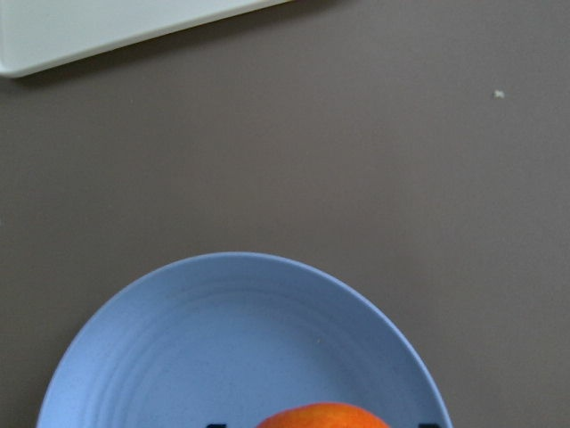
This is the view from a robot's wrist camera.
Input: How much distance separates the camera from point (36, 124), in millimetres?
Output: 298
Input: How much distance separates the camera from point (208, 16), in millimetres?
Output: 285
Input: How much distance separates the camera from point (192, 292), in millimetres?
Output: 238
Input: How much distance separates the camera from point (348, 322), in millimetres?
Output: 223
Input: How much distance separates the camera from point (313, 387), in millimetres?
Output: 230
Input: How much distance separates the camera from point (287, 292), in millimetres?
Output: 233
